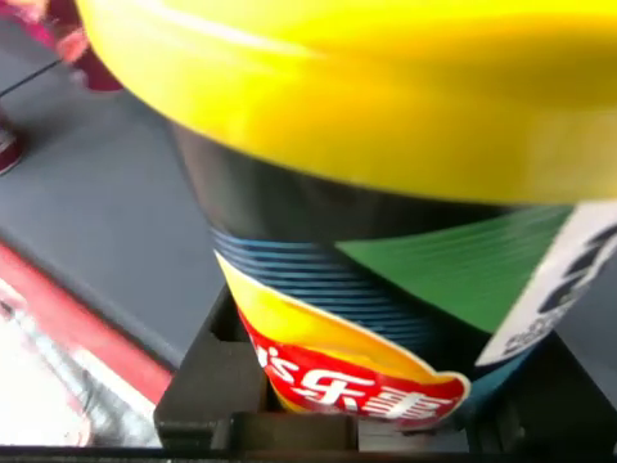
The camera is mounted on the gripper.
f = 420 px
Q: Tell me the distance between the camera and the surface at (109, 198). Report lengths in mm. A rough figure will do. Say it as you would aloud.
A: three hundred thirty-one millimetres
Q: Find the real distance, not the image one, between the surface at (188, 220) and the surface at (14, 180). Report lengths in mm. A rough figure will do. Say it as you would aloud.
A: one hundred forty-four millimetres
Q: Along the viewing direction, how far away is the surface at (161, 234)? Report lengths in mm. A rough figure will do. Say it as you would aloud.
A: three hundred eleven millimetres
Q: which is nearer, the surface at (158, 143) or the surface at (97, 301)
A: the surface at (97, 301)
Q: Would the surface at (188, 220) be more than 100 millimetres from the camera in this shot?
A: yep
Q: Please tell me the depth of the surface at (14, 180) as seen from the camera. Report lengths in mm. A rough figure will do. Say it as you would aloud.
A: three hundred forty-one millimetres
